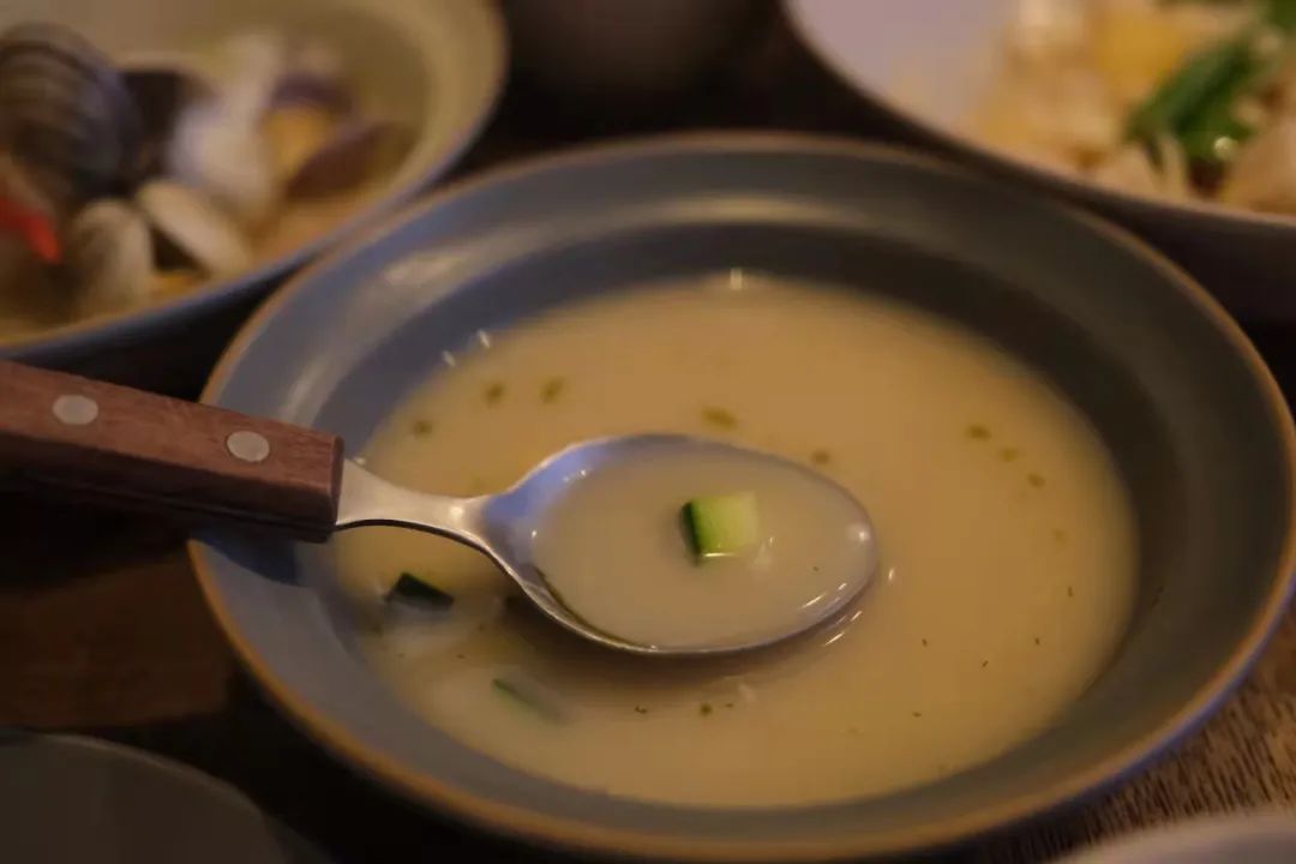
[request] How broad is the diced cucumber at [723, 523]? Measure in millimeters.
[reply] approx. 13 mm
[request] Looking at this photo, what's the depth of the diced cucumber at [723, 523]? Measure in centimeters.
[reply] approx. 35.2 cm
